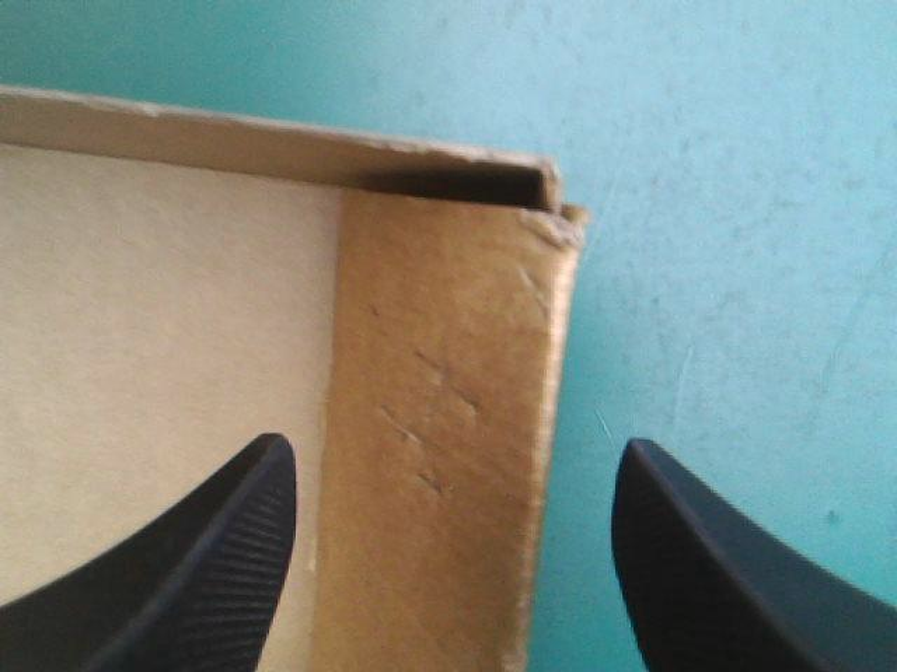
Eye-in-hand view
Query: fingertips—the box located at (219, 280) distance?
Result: Roughly 5.3 inches.
